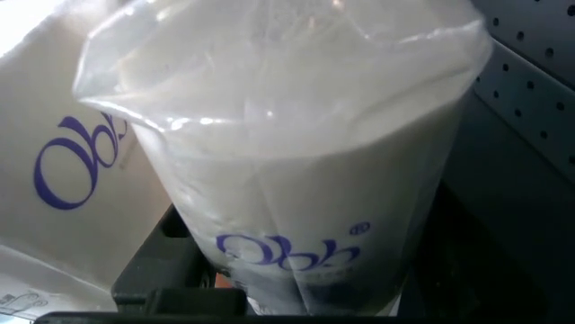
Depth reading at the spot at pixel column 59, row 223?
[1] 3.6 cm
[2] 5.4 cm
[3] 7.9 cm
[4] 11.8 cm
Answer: 4
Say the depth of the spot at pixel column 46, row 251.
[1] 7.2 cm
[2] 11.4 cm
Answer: 2
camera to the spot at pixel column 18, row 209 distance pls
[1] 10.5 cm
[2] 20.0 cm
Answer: 1
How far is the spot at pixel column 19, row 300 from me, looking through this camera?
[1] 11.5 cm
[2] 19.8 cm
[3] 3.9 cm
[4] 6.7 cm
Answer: 1
